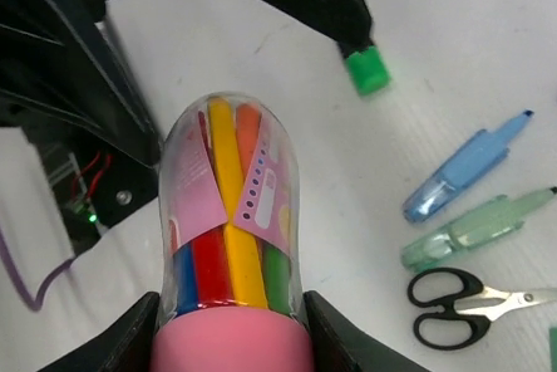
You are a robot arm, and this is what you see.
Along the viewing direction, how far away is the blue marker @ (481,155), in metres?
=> It's roughly 0.351 metres from the lens.
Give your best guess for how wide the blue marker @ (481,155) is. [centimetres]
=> 2.5 centimetres wide.
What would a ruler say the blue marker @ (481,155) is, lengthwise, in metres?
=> 0.116 metres end to end.
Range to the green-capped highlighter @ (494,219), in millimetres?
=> Close to 343 millimetres.
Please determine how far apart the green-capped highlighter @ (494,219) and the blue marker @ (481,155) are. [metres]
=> I'd say 0.047 metres.
